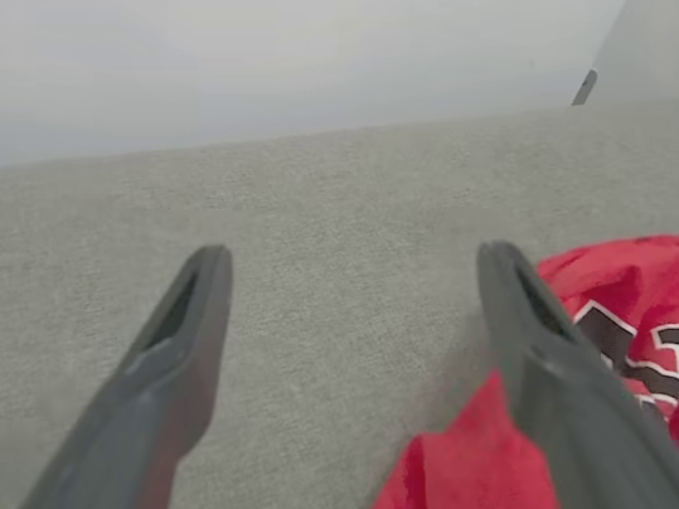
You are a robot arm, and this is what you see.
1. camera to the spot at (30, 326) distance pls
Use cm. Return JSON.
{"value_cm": 30.0}
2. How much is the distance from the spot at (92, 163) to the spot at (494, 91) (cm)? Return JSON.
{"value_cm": 46.7}
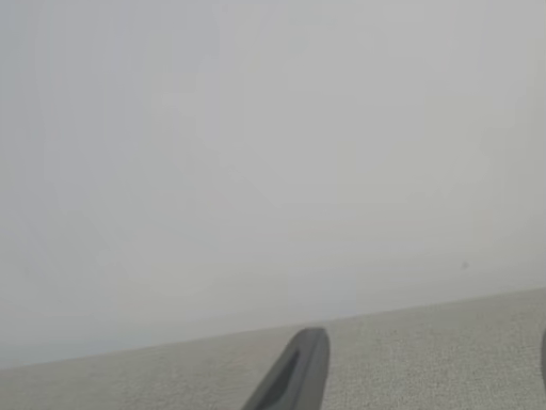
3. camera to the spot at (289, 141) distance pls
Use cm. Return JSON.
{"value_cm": 56.9}
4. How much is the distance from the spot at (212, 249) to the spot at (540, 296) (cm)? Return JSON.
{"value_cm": 35.5}
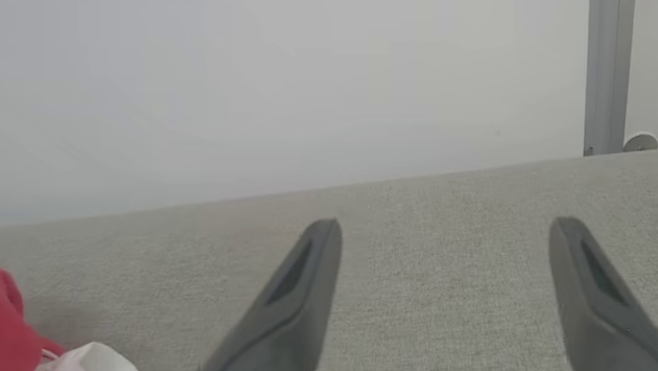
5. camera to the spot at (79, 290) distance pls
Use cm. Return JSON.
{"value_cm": 37.7}
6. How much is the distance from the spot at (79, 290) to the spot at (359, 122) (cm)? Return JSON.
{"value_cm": 30.9}
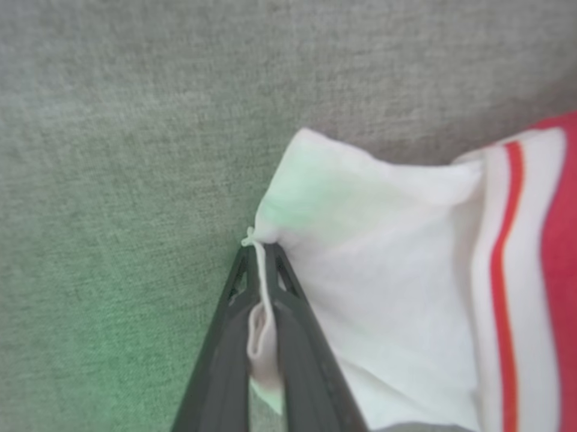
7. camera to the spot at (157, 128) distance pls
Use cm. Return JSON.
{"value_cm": 7.1}
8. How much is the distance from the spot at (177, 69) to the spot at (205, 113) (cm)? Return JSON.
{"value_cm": 1.2}
